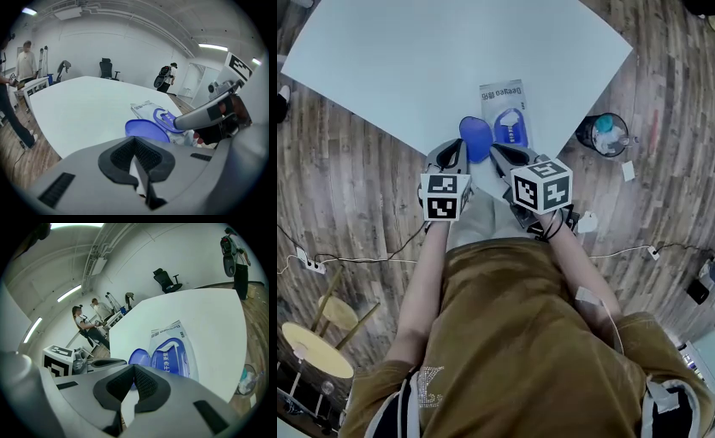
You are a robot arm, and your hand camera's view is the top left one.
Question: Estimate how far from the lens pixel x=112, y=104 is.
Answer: Roughly 0.22 m from the viewpoint.

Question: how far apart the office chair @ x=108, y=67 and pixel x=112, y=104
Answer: Estimated: 2.35 m.

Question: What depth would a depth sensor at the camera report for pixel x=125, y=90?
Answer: The camera is 0.39 m from pixel x=125, y=90.

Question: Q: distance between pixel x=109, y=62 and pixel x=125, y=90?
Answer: Roughly 2.31 m.

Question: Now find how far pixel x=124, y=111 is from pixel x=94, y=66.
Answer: It's about 2.62 m.

